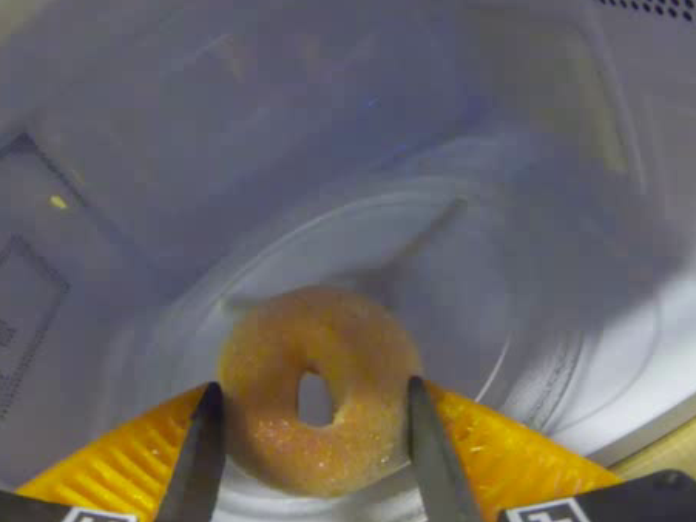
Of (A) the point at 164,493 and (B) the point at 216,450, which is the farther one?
(B) the point at 216,450

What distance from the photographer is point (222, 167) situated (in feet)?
1.113

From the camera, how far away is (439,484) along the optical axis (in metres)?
0.103

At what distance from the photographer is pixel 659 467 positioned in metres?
0.154

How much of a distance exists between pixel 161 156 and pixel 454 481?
12.04 inches

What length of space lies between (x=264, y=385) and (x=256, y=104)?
0.789ft

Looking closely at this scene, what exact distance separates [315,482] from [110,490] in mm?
62

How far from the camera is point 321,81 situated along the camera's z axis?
0.317 m

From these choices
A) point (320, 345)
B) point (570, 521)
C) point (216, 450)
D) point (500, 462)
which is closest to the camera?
point (570, 521)

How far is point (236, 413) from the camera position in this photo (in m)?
0.139

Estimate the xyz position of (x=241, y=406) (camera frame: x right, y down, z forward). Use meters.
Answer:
(-0.030, 0.050, 0.140)

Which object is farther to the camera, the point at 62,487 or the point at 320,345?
the point at 320,345

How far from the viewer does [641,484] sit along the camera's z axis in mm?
76

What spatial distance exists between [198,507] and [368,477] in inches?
2.19

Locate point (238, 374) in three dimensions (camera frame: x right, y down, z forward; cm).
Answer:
(-3.3, 4.1, 14.7)

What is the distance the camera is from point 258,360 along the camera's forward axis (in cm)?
14.8

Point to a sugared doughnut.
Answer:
(315, 385)

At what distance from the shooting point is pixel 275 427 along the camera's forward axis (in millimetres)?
136
